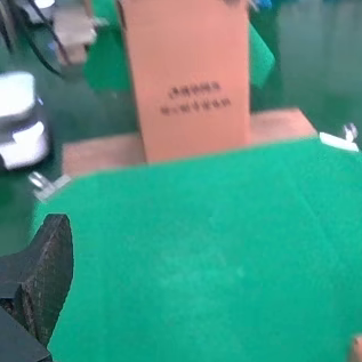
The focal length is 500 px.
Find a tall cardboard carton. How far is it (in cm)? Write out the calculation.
Pixel: (189, 62)
Edges: (131, 68), (248, 48)
Size in pixels = sqrt((248 - 131)^2 + (68 - 48)^2) = 119 px
True size ≈ 37.9 cm
Distance = focal length * true size / size in pixels = 500 * 37.9 / 119 = 159.2 cm
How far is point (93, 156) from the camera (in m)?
2.036
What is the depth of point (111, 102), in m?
2.482
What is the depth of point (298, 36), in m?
3.017
